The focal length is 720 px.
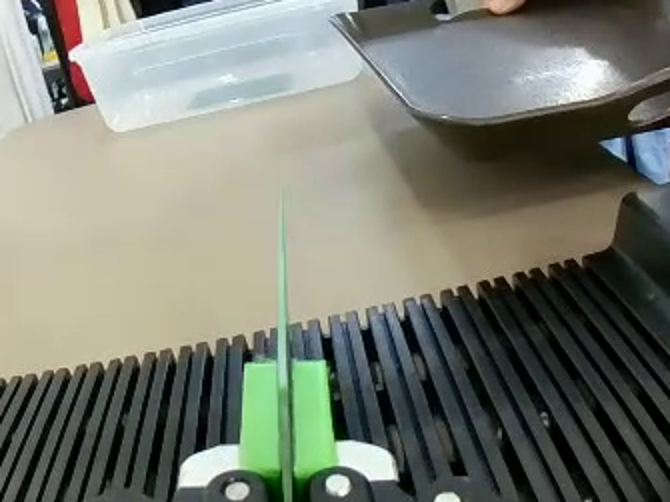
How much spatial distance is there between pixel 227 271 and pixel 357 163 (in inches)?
6.37

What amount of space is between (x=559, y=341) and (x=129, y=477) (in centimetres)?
15.7

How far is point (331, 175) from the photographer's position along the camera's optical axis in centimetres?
52.0

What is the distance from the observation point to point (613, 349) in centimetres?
23.9

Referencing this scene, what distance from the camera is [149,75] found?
0.721 metres

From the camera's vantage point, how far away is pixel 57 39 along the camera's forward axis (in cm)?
200.4

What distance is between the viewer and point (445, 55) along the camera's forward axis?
55.5cm

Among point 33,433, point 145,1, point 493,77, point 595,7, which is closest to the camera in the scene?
point 33,433

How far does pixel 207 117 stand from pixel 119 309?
0.414m

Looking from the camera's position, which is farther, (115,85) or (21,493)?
(115,85)

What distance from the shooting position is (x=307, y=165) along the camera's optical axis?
1.803 feet

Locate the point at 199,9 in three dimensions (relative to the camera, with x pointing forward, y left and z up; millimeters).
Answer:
(880, 173, 311)

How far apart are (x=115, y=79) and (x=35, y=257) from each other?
11.86 inches

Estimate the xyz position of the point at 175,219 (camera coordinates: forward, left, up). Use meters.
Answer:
(0.498, 0.112, 0.022)

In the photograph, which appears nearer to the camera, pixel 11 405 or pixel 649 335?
pixel 649 335

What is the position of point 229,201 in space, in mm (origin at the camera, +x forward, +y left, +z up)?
(509, 75, 35)

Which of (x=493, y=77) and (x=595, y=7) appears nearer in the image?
(x=493, y=77)

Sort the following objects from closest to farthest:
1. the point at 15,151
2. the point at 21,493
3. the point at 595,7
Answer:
the point at 21,493, the point at 595,7, the point at 15,151

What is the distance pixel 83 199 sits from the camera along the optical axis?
0.586 m

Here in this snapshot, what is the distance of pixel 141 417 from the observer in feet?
0.846

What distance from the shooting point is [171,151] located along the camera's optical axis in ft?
2.163

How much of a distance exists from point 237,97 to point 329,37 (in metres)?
0.118

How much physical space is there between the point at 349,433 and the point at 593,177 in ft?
0.877
